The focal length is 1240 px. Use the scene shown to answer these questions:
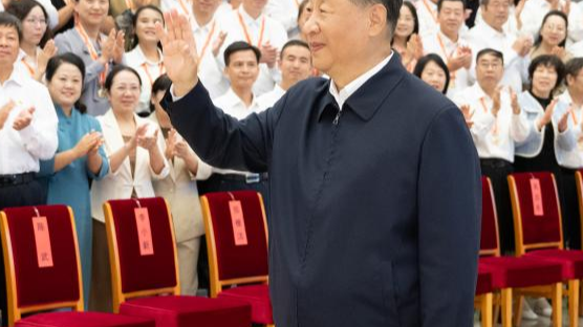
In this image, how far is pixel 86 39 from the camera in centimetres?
651

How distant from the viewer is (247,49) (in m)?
6.24

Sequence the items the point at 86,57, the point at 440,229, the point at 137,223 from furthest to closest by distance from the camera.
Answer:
the point at 86,57
the point at 137,223
the point at 440,229

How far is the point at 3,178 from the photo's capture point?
17.3 feet

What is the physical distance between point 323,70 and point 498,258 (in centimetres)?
477

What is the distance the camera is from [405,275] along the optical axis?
219 centimetres

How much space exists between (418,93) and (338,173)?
207mm

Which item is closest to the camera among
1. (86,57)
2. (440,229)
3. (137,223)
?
(440,229)

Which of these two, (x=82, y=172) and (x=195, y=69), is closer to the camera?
(x=195, y=69)

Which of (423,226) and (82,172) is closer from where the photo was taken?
(423,226)

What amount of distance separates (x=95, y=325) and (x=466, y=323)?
2784mm

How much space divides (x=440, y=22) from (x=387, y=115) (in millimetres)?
6093

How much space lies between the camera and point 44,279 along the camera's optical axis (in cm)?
506

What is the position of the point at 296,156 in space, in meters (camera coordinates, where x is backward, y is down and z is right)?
(-2.28, -0.01, 0.01)

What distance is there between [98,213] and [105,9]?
1.20 m

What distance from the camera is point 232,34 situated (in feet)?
24.5

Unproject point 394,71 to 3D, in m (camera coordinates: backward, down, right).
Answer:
(-2.25, -0.17, 0.19)

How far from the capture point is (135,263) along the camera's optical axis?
17.8 ft

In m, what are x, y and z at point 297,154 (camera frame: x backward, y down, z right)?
(-2.28, -0.02, 0.01)

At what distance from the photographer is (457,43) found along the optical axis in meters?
8.29

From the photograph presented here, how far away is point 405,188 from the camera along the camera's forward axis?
217cm

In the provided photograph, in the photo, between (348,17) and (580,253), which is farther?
(580,253)

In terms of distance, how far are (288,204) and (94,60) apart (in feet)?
14.3
